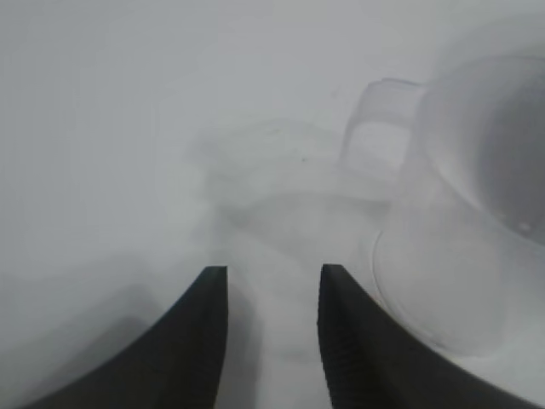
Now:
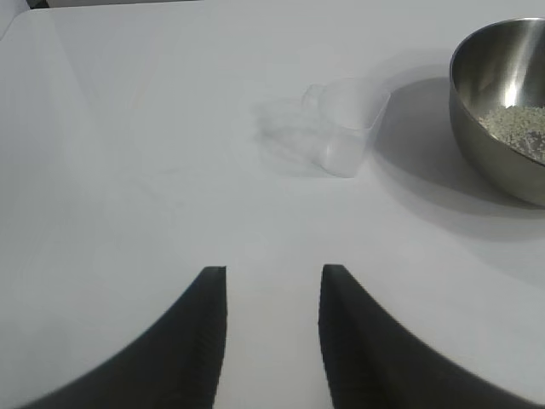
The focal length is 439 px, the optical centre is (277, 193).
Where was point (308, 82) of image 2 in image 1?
[325, 103]
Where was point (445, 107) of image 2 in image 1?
out of view
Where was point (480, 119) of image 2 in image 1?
out of view
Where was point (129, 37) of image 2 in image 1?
out of view
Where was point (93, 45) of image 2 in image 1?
out of view
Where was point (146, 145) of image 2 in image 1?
out of view
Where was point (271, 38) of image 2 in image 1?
[239, 21]
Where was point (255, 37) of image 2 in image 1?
[209, 20]
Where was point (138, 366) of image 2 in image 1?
on the gripper
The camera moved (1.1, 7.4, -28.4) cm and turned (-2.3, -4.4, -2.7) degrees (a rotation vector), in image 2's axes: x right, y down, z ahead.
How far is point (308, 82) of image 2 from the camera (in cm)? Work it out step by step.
Match in image 1: (325, 103)
Lens distortion: small
With the camera's turn undone = (325, 103) rotated by (2.3, 4.4, 2.7) degrees = (365, 87)
Parallax in x = 365 - 308 = 57 px
Pixels from centre = 365 - 277 = 88 px
Depth = (focal length * move right - pixels from centre * move ahead) / parallax = (439 * 1.1 - 88 * (-28.4)) / 57 = (482.9 - (-2499.2)) / 57 = 2982.1 / 57 = 52.3 cm
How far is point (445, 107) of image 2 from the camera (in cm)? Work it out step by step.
Match in image 1: out of view, so can't triangulate
Estimated depth ~ 49.5 cm
